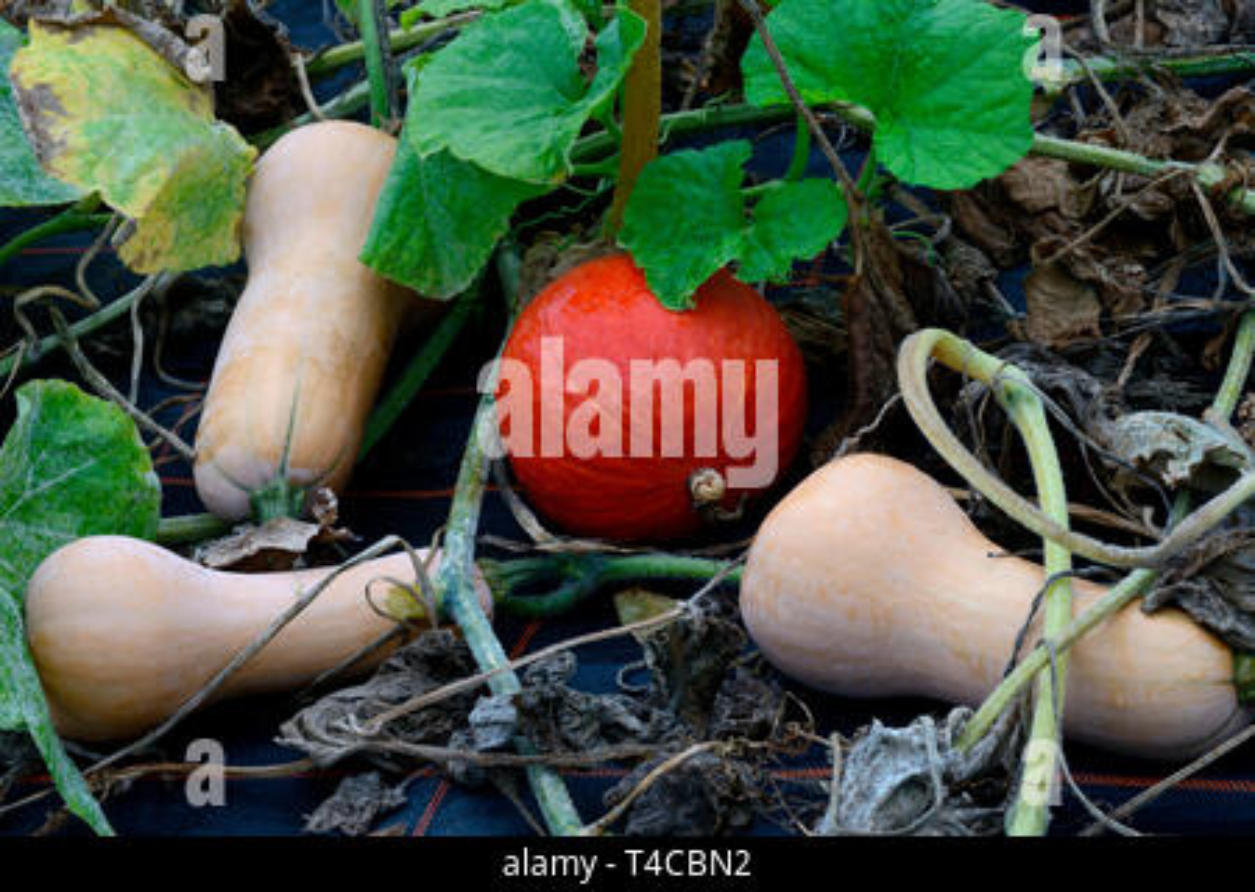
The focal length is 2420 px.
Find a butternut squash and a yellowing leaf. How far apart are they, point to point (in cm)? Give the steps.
Butternut squash: pixel (182, 631), depth ≈ 118.8 cm
Yellowing leaf: pixel (135, 143), depth ≈ 137.1 cm
Offset across the image ≈ 27.0 cm
Depth offset = 137.1 - 118.8 = 18.3 cm
Straight-line distance = √(offset across the image² + depth offset²) = √(27.0² + 18.3²) = 32.6 cm
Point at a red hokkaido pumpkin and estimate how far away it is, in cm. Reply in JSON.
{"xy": [645, 400], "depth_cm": 130.8}
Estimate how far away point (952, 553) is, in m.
1.19
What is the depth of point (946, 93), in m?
1.27
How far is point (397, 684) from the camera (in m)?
1.19
